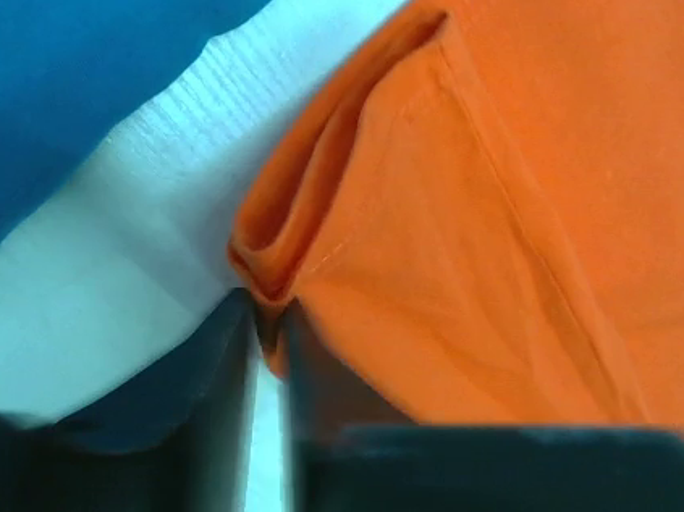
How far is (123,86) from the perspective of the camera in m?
0.129

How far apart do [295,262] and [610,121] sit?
0.125 metres

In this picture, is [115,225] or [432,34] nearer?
[115,225]

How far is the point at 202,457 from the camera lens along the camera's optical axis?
8.9cm

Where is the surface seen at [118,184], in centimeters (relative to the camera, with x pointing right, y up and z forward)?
(-5.7, 1.8, 15.9)

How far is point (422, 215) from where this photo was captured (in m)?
0.195

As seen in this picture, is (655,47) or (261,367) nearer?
(261,367)

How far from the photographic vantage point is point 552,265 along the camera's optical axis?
22.6cm

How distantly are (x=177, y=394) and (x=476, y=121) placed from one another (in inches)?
5.64

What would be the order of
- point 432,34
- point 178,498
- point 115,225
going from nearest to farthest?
point 178,498
point 115,225
point 432,34

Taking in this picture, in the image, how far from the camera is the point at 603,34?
212 millimetres

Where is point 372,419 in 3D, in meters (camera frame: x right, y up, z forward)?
(0.004, -0.020, 0.078)

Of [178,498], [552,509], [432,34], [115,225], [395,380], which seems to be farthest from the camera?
[395,380]

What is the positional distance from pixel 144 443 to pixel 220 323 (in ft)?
0.184

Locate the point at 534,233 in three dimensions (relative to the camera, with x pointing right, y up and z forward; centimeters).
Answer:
(6.4, 0.8, 21.9)

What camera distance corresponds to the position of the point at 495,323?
0.218 m

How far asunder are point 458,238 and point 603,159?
66mm

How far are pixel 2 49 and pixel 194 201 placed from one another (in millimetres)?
68

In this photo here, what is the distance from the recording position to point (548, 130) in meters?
0.213

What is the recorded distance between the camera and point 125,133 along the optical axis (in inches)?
6.14

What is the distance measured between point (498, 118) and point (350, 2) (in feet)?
0.202

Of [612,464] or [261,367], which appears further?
[261,367]

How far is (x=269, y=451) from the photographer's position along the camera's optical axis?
201mm
